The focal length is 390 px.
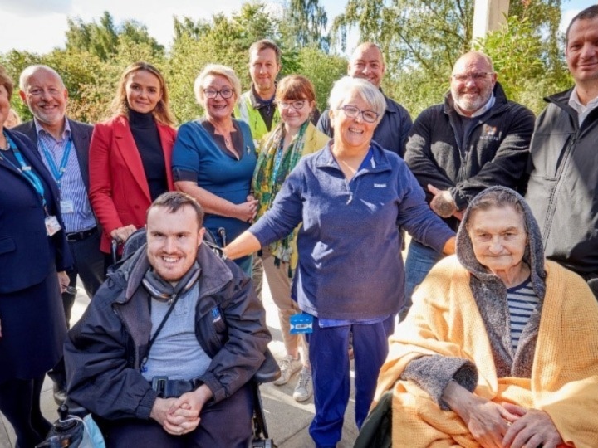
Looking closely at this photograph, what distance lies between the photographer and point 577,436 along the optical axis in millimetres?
1315

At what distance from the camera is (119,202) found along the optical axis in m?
2.57

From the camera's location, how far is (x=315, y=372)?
2.13 metres

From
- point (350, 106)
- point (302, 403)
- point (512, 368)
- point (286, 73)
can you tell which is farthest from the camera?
point (286, 73)

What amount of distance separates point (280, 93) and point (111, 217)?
53.9 inches

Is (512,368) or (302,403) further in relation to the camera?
(302,403)

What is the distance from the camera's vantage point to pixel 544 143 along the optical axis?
7.09 feet

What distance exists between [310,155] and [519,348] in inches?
52.2

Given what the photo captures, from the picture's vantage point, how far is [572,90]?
7.23ft

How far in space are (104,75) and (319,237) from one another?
772 inches

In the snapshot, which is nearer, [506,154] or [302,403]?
[506,154]

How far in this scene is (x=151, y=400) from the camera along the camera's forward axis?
162cm

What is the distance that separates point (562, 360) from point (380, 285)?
0.80 meters

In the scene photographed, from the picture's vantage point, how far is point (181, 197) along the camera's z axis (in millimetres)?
1850

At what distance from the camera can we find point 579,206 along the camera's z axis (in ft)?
6.27

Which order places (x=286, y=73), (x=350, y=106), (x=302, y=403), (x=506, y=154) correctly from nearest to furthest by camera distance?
1. (x=350, y=106)
2. (x=506, y=154)
3. (x=302, y=403)
4. (x=286, y=73)

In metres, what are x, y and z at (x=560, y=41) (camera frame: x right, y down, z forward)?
(9.66, -6.73, 14.32)

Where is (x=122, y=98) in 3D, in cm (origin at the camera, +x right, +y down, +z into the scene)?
(-119, -85, 266)

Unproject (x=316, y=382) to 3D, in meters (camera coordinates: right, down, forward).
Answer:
(0.10, 0.86, 2.13)

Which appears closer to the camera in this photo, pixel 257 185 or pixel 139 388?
pixel 139 388

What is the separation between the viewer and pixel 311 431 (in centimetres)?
218

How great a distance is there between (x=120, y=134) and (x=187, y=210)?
1.10 metres

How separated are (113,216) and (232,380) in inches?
54.1
